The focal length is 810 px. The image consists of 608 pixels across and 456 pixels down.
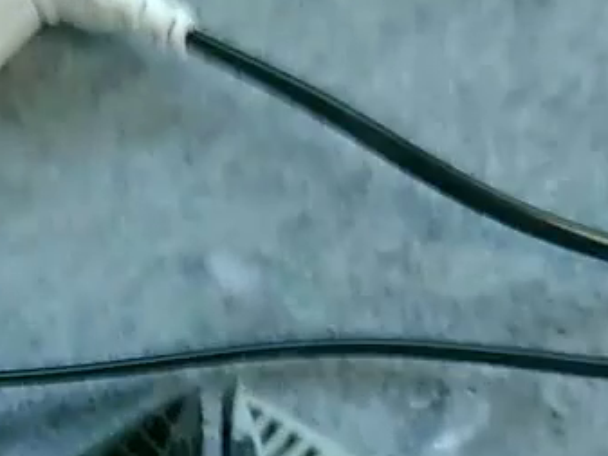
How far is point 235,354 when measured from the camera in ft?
0.533

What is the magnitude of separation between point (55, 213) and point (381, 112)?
77 mm

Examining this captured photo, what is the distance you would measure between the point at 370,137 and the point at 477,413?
0.060 meters

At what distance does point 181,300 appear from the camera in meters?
0.171

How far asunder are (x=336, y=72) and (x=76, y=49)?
64 mm

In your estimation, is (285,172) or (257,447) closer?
(257,447)

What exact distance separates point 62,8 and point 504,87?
0.337ft

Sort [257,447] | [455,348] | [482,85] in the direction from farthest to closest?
[482,85]
[455,348]
[257,447]

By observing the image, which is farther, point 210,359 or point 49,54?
point 49,54

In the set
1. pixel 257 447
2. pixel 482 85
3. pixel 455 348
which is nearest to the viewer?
pixel 257 447

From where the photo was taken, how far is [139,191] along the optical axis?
18.3 cm

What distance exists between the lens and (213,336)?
16.7cm

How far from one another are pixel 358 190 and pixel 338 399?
45 millimetres

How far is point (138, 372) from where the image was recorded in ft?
0.533

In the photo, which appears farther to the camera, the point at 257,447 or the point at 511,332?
the point at 511,332

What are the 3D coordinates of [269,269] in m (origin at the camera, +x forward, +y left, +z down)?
(0.172, 0.007, 0.009)

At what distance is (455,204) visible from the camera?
172 mm

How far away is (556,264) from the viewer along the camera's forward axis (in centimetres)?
16.4

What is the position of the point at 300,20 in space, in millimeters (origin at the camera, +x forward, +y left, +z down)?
(195, 1, -48)

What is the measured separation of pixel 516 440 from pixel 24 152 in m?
0.126

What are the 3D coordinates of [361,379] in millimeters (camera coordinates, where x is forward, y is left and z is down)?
(160, -11, 30)

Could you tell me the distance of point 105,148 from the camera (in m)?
0.188

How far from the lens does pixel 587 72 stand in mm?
180
